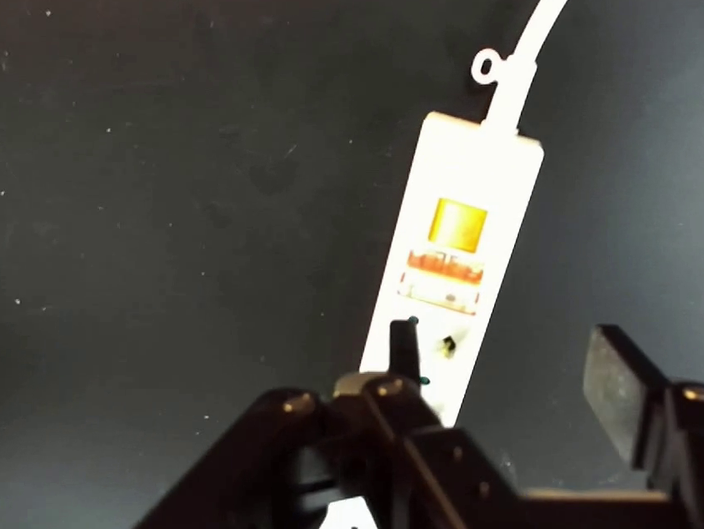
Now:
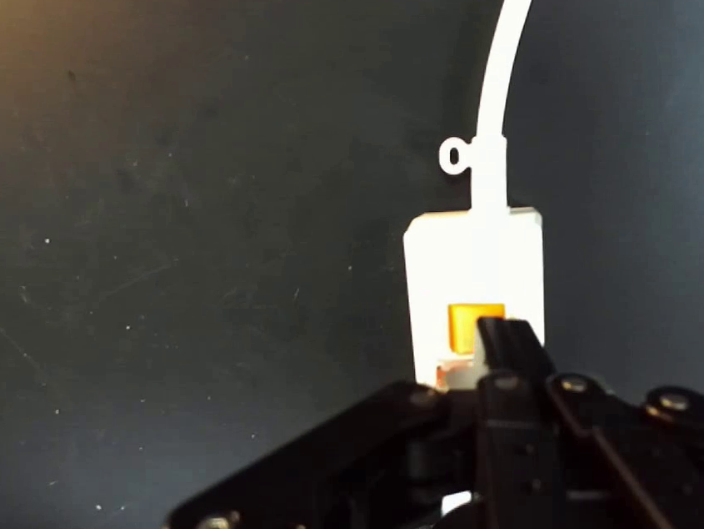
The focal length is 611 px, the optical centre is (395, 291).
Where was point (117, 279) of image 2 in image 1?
[112, 77]
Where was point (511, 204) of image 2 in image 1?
[519, 129]
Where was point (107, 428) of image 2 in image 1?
[52, 225]
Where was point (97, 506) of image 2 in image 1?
[17, 300]
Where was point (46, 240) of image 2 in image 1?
[47, 12]
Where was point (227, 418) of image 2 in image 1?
[182, 249]
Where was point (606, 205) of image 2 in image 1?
[593, 158]
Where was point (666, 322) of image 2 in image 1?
[603, 274]
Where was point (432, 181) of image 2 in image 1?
[455, 85]
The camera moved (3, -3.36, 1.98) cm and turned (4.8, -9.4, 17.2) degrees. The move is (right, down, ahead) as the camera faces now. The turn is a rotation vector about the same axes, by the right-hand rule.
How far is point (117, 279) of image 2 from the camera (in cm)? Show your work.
In image 1: (112, 77)
Lens distortion: small
Without the rotation = (112, 77) rotated by (-4.8, 9.4, -17.2) degrees = (191, 214)
Disparity in x = 191 - 117 = 74 px
Pixels from centre = 191 - 395 = -204 px
Depth = (focal length * move right - pixels from centre * move ahead) / disparity = (611 * 3 - (-204) * 1.98) / 74 = (1833 - (-403.92)) / 74 = 2236.92 / 74 = 30.2 cm
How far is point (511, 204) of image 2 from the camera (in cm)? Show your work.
In image 1: (519, 129)
Lens distortion: small
Without the rotation = (519, 129) rotated by (-4.8, 9.4, -17.2) degrees = (574, 132)
Disparity in y = 132 - 204 = -72 px
Pixels from centre = 132 - 291 = -159 px
Depth = (focal length * move down - pixels from centre * move ahead) / disparity = (611 * (-3.36) - (-159) * 1.98) / (-72) = (-2052.96 - (-314.82)) / (-72) = -1738.14 / (-72) = 24.1 cm
